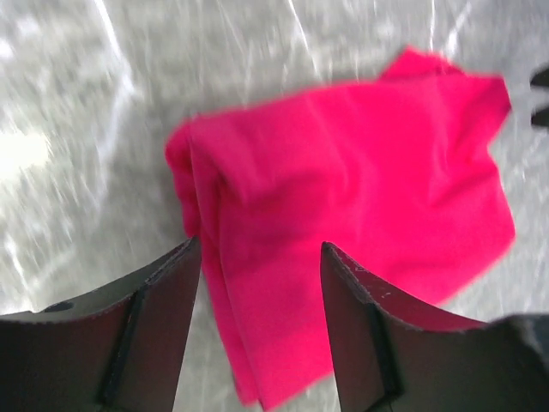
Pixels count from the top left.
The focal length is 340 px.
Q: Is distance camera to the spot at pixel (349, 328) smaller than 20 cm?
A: yep
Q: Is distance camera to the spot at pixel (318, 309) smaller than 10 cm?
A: nope
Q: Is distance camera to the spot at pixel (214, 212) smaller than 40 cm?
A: yep
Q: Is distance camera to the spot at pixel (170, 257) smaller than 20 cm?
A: yep
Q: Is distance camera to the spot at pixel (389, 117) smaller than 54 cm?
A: yep
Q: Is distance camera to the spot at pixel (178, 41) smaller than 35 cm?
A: yep
